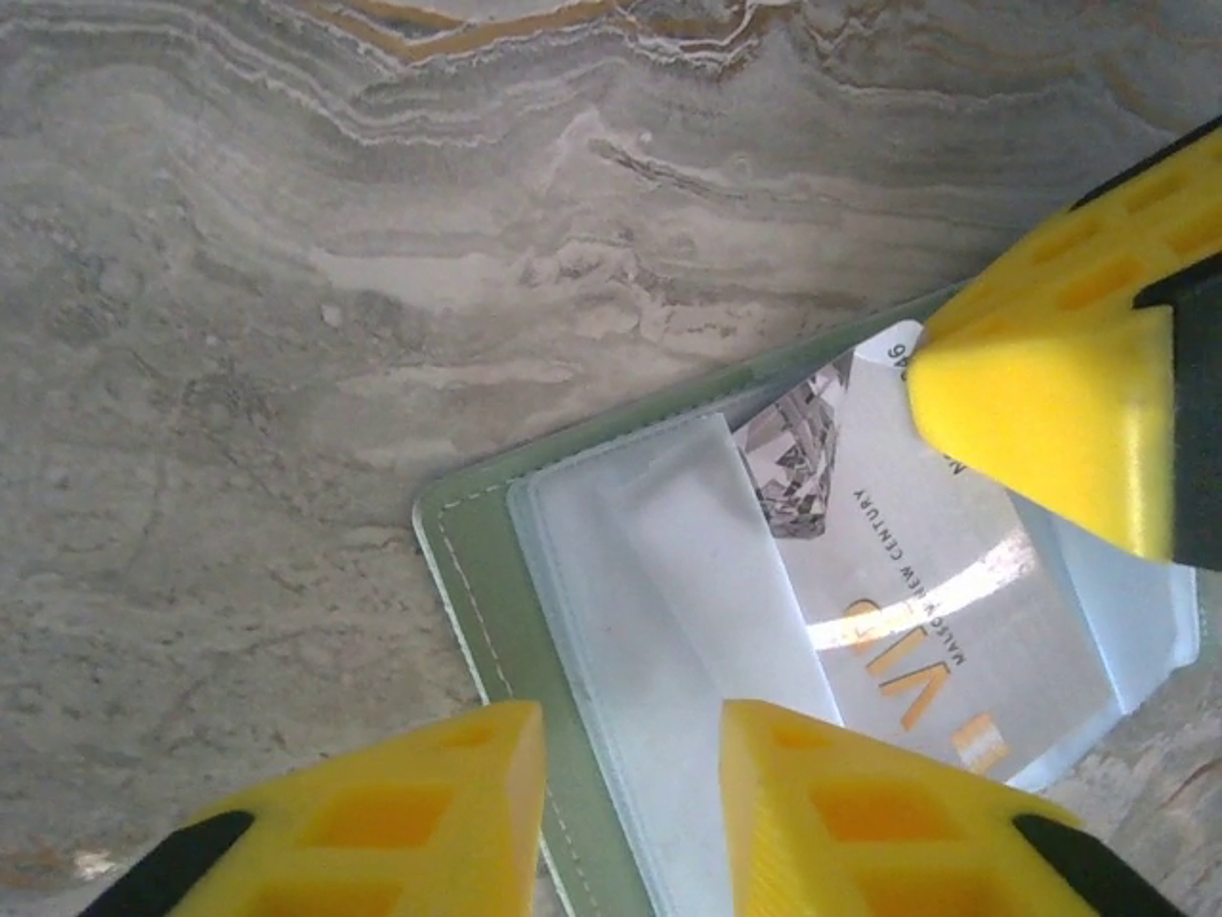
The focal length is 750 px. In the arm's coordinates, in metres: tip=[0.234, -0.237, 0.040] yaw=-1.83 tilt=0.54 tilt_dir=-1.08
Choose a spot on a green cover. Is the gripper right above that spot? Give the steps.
Green cover: at (461, 516)
Where the gripper would land: (560, 667)
Error right in the image ≈ -0.015 m
Error up in the image ≈ 0.025 m
Image right, in the arm's axes = (cos(yaw), sin(yaw)) = (cos(-1.83), sin(-1.83)) = (-0.256, -0.967)
Image up, in the arm's axes = (-sin(yaw), cos(yaw)) = (0.967, -0.256)
Move = error right × image right + error up × image up = -0.015 × (-0.256, -0.967) + 0.025 × (0.967, -0.256) = (0.028, 0.008) m
Goal = tip + move = (0.234, -0.237) + (0.028, 0.008) = (0.262, -0.229) m
Length of the move = √(0.028² + 0.008²) = 0.029 m
Lined up (within 0.02 m)? 0.029 ≥ 0.02, so no
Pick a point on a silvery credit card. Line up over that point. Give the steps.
Silvery credit card: at (957, 658)
Where the gripper would land: (560, 667)
Error right in the image ≈ 0.078 m
Error up in the image ≈ -0.007 m
Image right, in the arm's axes = (cos(yaw), sin(yaw)) = (cos(-1.83), sin(-1.83)) = (-0.256, -0.967)
Image up, in the arm's axes = (-sin(yaw), cos(yaw)) = (0.967, -0.256)
Move = error right × image right + error up × image up = 0.078 × (-0.256, -0.967) + (-0.007) × (0.967, -0.256) = (-0.027, -0.074) m
Goal = tip + move = (0.234, -0.237) + (-0.027, -0.074) = (0.207, -0.311) m
Length of the move = √((-0.027)² + (-0.074)²) = 0.079 m
Already lined up (within 0.02 m)? 0.079 ≥ 0.02, so no
